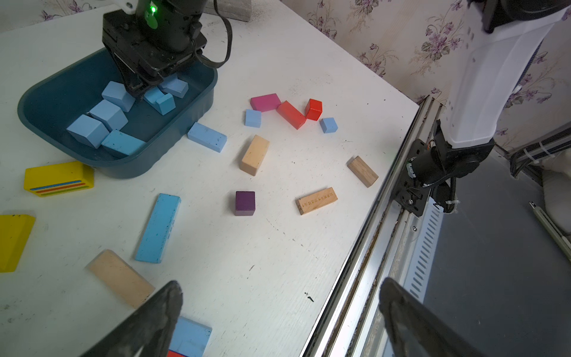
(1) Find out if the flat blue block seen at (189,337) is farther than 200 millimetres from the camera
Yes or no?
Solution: Yes.
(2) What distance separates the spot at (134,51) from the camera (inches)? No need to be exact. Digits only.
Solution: 10
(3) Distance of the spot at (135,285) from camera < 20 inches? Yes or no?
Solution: Yes.
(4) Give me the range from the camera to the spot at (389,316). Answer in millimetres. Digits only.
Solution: 88
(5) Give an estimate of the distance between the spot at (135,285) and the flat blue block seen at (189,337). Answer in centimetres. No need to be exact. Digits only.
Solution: 9
